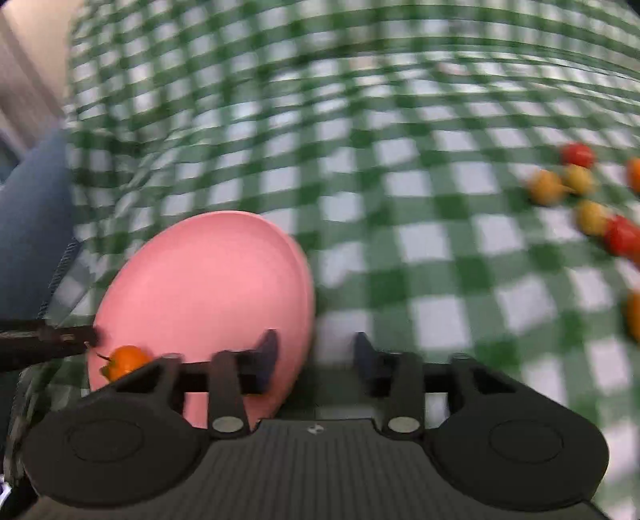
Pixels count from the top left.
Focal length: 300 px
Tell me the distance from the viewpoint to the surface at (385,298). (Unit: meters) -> The depth is 0.183 meters.
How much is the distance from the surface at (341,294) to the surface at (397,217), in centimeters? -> It comes to 7.2 centimeters.
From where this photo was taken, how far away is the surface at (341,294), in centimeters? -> It's roughly 19.4 centimeters from the lens.
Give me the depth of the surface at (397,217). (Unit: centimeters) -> Close to 21.3 centimeters.
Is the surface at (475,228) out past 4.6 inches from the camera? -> Yes
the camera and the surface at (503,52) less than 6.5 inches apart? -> No
